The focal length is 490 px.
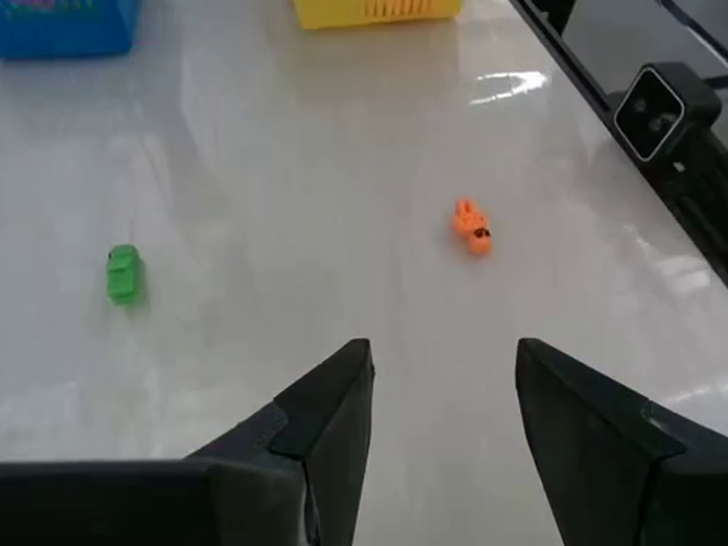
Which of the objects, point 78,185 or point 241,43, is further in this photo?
point 241,43

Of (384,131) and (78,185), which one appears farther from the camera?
(384,131)

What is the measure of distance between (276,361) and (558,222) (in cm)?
18.4

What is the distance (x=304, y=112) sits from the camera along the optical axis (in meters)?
0.331

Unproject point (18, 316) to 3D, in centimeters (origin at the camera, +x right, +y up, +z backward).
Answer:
(-16.4, -2.1, -24.4)

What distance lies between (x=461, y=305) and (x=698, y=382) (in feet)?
0.418

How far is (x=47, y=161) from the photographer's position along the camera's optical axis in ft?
0.976

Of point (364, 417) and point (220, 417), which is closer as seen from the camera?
point (364, 417)

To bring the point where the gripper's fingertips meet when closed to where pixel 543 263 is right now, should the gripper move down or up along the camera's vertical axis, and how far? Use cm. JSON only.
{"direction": "up", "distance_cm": 2.6}

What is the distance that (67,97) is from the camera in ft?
1.079

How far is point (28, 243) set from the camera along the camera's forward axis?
26.7 centimetres

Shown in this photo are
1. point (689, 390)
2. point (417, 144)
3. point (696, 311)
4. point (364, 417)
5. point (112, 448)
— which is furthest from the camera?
point (417, 144)

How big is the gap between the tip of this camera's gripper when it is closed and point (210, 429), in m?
0.146

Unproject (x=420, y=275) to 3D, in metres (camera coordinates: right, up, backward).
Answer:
(0.031, -0.001, -0.266)

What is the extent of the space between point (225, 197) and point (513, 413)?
19.5 centimetres

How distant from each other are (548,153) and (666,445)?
0.293 meters

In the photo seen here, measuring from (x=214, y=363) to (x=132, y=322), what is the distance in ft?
0.153

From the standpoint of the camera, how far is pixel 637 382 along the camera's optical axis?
237 mm

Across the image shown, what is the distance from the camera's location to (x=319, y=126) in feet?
1.066

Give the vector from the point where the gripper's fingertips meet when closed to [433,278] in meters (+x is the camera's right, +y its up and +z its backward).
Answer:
(0.020, 0.017, -0.158)

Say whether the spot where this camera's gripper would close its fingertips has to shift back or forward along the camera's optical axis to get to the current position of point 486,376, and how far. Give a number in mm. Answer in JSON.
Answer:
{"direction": "forward", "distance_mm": 128}

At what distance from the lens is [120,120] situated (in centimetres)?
32.0

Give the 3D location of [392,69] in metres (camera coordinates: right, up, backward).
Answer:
(0.021, 0.150, -0.362)

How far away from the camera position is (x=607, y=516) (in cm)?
6.6

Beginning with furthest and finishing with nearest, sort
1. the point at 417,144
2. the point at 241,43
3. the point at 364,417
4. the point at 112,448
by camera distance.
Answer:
1. the point at 241,43
2. the point at 417,144
3. the point at 112,448
4. the point at 364,417

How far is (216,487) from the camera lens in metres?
0.039

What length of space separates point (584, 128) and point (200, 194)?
10.21 inches
